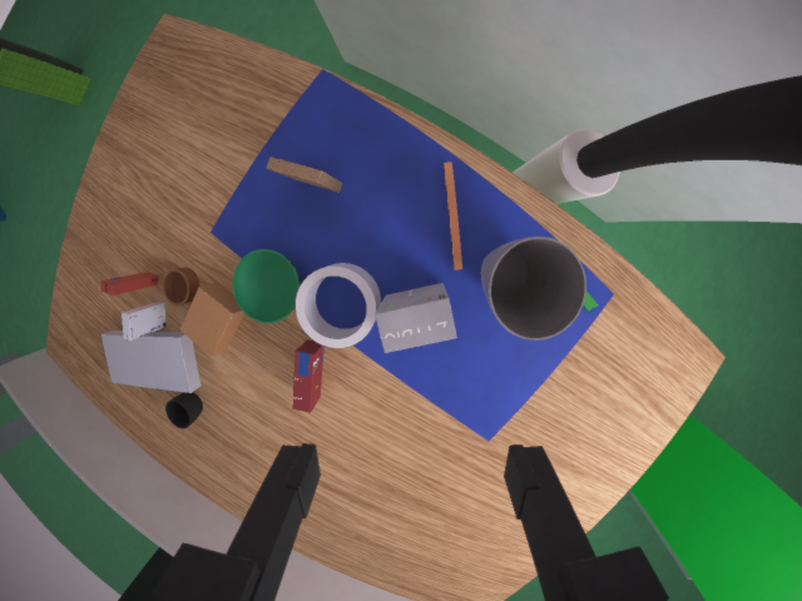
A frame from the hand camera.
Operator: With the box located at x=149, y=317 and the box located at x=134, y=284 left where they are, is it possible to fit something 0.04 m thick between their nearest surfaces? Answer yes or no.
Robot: No.
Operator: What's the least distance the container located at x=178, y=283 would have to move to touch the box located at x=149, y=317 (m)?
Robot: 0.03 m.
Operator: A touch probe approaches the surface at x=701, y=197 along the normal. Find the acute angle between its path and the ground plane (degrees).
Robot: 0 deg.
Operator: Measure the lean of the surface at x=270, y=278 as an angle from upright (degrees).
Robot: 90 deg.
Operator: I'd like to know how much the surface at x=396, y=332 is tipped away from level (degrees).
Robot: 0 deg.
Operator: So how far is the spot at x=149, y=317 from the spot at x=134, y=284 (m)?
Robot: 0.06 m.
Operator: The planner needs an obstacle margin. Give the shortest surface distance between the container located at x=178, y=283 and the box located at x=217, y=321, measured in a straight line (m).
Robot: 0.02 m.
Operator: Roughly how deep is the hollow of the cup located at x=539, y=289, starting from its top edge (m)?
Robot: 0.14 m.
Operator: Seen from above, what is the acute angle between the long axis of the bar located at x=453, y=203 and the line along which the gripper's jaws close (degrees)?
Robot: 84 deg.
